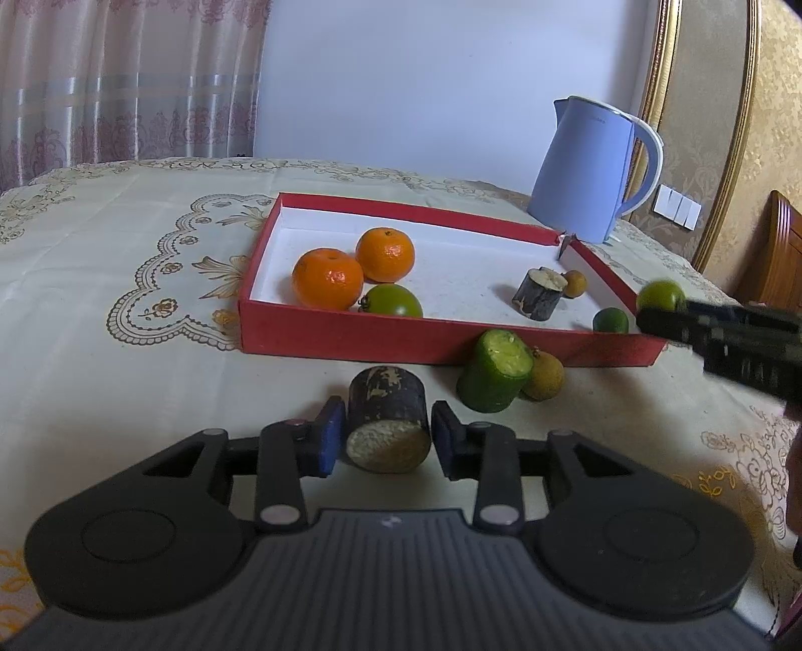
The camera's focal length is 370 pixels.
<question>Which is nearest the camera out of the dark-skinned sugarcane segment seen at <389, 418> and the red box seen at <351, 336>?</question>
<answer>the dark-skinned sugarcane segment</answer>
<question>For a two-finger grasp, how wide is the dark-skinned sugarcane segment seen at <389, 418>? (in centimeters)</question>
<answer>2.9 centimeters</answer>
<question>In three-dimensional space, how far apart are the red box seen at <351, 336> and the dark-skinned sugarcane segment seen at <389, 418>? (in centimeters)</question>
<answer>7.0 centimeters</answer>
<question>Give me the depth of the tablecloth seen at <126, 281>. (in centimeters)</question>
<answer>21.9 centimeters</answer>
